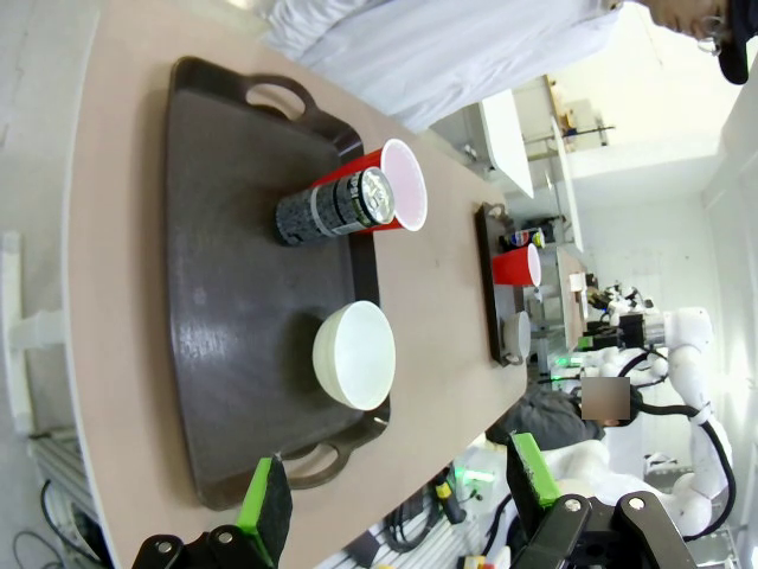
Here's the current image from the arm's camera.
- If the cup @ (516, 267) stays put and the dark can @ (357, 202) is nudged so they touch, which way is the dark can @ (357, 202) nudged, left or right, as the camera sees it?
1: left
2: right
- 2: right
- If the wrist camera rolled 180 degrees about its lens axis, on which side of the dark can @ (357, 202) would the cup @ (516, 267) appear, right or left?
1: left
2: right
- 1: left
